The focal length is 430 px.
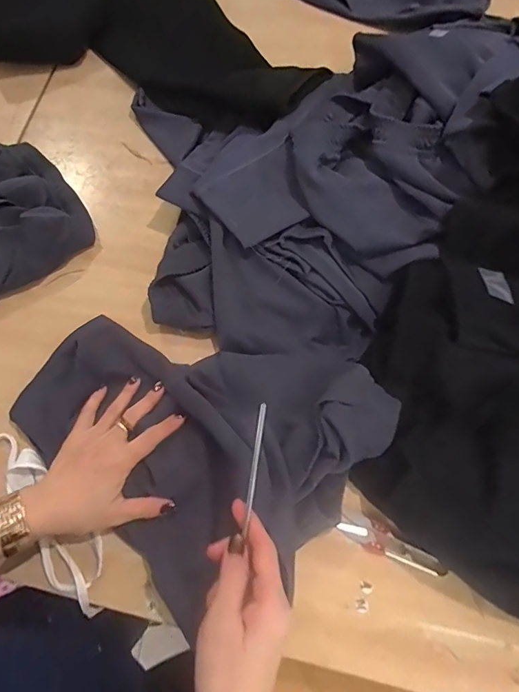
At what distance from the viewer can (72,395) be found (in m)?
0.471

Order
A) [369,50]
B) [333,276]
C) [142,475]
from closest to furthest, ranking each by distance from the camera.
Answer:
1. [142,475]
2. [333,276]
3. [369,50]

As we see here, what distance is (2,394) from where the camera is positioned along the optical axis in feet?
1.535

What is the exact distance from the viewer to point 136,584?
443 mm

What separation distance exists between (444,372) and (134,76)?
0.608m

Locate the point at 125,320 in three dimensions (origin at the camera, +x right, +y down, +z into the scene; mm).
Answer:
(-168, -34, 511)

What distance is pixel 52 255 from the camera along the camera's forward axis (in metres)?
0.498

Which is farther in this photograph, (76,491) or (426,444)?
(426,444)

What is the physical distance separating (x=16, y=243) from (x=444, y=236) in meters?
0.508

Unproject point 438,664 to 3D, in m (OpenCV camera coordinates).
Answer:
(0.146, 0.266, 0.455)

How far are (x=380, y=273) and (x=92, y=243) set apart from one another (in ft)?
1.172

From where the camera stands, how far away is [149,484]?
1.473ft

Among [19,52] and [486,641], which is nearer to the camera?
[486,641]

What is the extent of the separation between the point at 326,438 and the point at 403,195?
11.18 inches

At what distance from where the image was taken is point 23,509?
1.304 ft

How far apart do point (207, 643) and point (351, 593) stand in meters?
0.197

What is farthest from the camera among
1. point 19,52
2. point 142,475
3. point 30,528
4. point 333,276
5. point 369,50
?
point 19,52

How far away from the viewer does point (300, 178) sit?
0.504m

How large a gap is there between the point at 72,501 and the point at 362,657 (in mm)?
294

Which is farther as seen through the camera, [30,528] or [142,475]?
[142,475]

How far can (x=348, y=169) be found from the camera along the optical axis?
1.662 ft

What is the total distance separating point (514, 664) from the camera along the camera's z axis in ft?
1.510

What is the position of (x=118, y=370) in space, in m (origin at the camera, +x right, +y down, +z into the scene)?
(-0.165, 0.025, 0.485)
